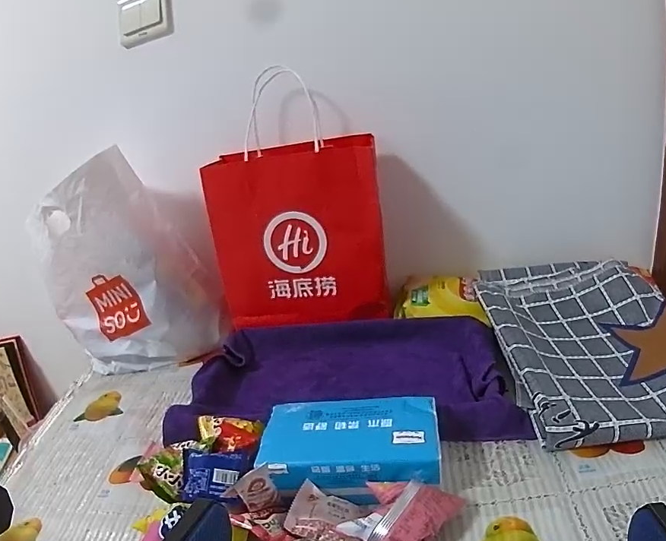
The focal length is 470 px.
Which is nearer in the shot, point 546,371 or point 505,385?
point 546,371

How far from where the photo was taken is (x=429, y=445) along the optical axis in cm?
34.7

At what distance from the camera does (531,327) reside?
1.764 ft

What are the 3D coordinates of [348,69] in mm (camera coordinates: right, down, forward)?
(10, -287, 625)

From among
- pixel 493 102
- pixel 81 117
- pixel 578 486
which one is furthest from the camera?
pixel 81 117

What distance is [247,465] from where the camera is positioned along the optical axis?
0.364 m

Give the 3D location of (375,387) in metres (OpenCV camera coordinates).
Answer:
(0.049, 0.135, 0.531)

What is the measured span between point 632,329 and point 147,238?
653 mm

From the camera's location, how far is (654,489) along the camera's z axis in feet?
1.005

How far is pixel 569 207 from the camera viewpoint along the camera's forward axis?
657 millimetres

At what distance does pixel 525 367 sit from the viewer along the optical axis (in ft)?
1.460

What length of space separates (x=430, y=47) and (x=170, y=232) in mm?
442

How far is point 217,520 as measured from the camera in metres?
0.099

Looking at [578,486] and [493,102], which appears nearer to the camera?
[578,486]

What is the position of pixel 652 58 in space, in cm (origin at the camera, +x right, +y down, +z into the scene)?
(45.3, -36.0, 54.6)

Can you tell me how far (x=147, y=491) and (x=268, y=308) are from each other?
308mm

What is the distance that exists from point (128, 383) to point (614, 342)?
2.210 feet

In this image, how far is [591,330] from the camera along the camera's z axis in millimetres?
531

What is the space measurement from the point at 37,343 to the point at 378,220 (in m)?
0.773

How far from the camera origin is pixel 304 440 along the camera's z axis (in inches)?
14.77

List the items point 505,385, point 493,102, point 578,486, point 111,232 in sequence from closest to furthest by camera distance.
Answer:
point 578,486 → point 505,385 → point 111,232 → point 493,102

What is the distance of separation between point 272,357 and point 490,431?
0.323 m
